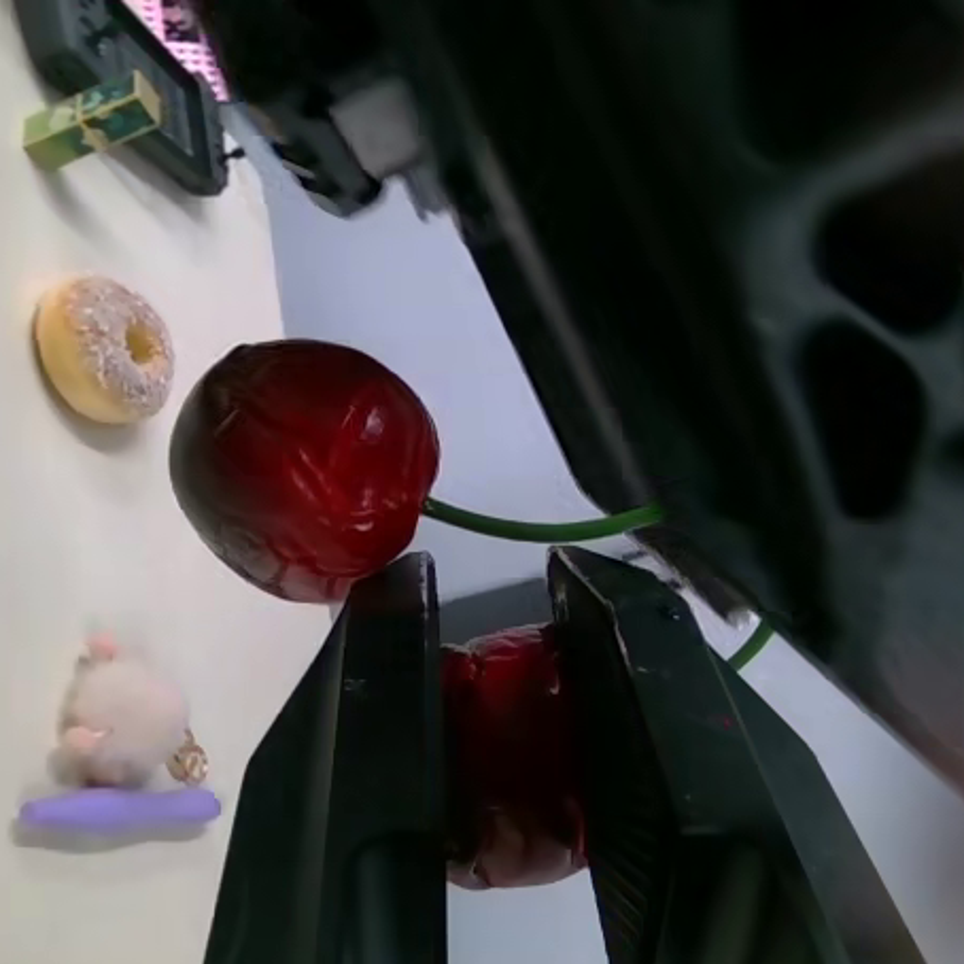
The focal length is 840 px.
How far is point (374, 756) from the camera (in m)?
0.06
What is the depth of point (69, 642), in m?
0.35
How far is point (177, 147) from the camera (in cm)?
55.7
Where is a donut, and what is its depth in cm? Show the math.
Pixel: (105, 345)
Opposite edges: (84, 276), (126, 423)
Size in pixels = sqrt((126 - 84)**2 + (423 - 276)**2) = 153 px
Physical size ~ 7.2 cm
Depth = focal length * physical size / size in pixels = 840 * 7.2 / 153 = 39.5 cm
